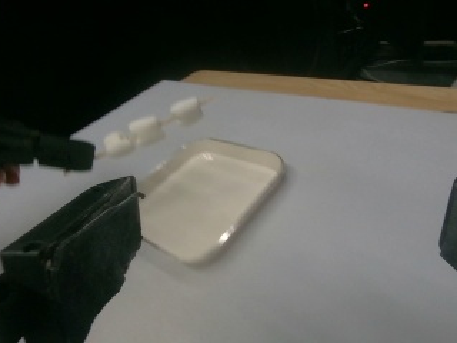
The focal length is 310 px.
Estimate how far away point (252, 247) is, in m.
0.268
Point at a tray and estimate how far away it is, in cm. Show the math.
Pixel: (204, 190)
Edge pixels: (153, 245), (242, 146)
Size in the image = √((242 - 153)² + (245 - 146)²) = 133 px
Real size ≈ 14.6 cm
Distance from the camera = focal length · real size / size in the image = 310 · 14.6 / 133 = 34.0 cm
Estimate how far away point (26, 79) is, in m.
0.891
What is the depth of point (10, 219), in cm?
39.6
